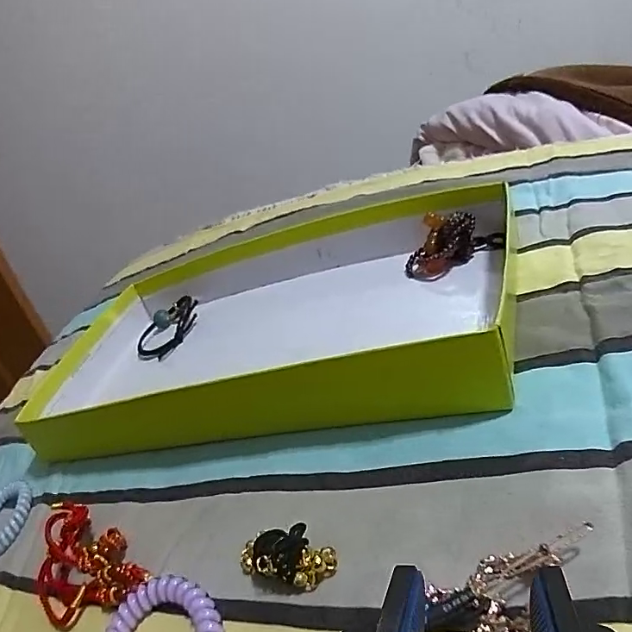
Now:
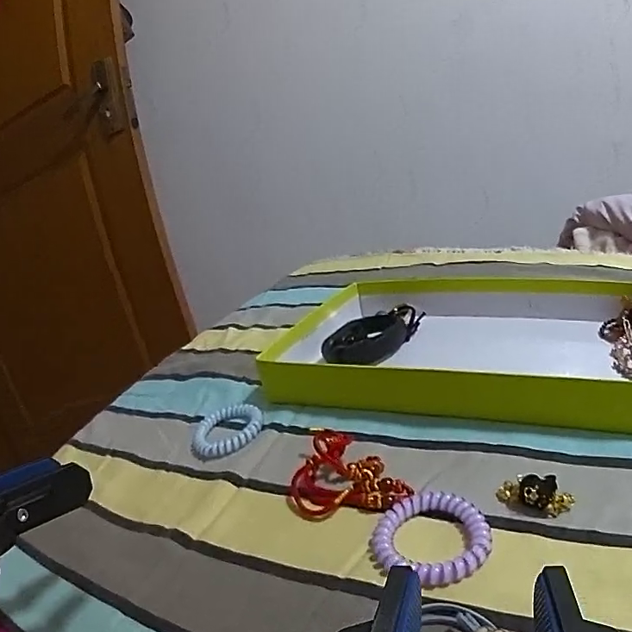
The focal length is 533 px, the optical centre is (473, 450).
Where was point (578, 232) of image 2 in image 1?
[425, 151]
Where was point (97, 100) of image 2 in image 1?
out of view
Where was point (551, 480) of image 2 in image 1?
[299, 533]
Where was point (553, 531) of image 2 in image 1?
[310, 615]
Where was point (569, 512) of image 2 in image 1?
[332, 578]
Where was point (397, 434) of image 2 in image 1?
[152, 484]
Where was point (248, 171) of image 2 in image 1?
[88, 179]
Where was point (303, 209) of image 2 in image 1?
[151, 201]
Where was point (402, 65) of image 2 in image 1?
[223, 26]
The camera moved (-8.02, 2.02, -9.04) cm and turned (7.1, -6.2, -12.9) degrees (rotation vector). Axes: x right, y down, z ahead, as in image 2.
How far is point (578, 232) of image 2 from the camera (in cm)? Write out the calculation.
Same point in image 1: (425, 151)
Lens distortion: too large to triangulate
Estimated depth ≈ 80.6 cm
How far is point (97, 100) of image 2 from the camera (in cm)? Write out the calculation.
Same point in image 1: out of view, so can't triangulate
Estimated depth ≈ 70.1 cm
